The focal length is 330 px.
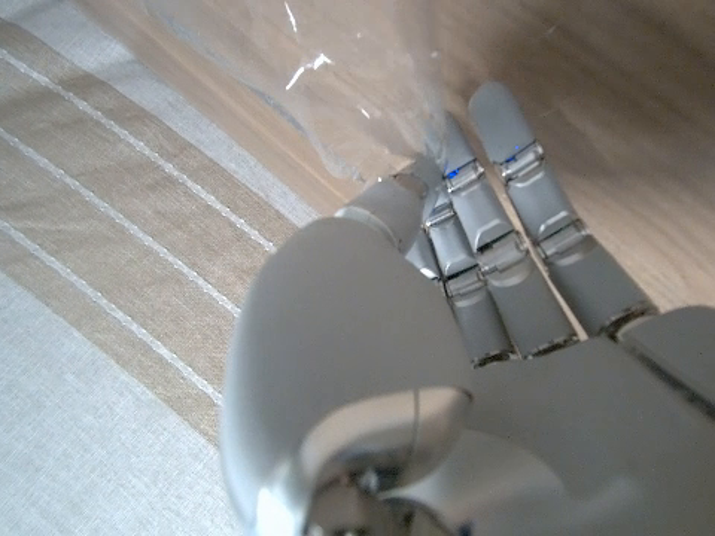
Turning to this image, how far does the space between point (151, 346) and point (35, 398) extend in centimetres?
16.4

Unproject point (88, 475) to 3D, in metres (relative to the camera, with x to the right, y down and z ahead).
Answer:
(-0.372, 0.269, 0.499)

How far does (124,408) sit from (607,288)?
0.615 meters

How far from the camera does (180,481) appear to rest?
0.492m

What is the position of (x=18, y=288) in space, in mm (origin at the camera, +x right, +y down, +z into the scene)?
(-490, 29, 545)

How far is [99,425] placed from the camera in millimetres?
509

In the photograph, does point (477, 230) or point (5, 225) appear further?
point (5, 225)

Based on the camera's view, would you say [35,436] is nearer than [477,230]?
No

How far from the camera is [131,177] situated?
22.45 inches

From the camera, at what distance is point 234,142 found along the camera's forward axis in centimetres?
57.2

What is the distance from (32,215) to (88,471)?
359 mm

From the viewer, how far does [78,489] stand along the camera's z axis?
496 mm

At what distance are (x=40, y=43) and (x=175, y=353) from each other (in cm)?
51.8

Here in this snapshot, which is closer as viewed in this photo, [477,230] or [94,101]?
[477,230]

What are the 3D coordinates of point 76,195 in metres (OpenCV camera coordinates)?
(-0.425, -0.100, 0.567)

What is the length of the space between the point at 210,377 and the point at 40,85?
20.09 inches

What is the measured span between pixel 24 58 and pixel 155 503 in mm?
671

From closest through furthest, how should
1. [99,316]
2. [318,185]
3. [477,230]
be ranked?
[477,230] → [318,185] → [99,316]

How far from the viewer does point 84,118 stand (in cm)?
59.0

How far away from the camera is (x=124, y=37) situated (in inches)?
21.92

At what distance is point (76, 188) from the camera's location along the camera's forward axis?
0.569m

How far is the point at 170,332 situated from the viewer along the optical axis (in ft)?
1.729

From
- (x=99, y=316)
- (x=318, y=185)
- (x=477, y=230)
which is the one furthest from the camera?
(x=99, y=316)
